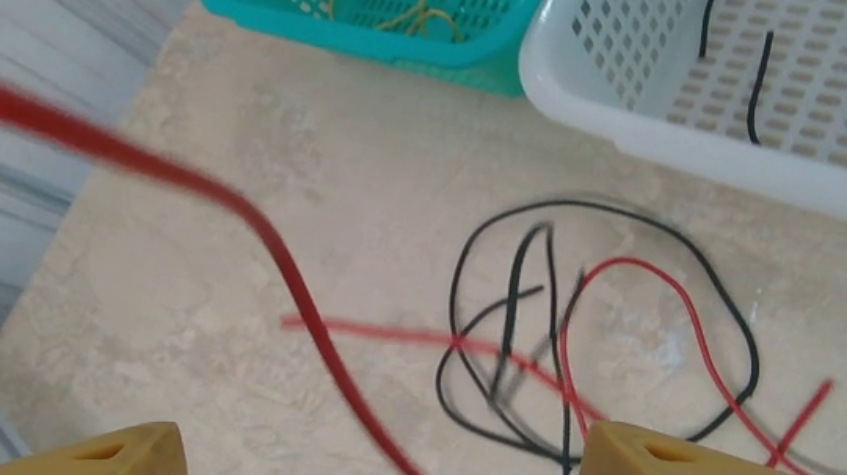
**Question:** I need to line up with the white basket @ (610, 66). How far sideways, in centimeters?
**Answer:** right 11.7

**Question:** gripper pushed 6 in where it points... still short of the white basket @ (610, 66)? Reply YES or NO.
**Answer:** YES.

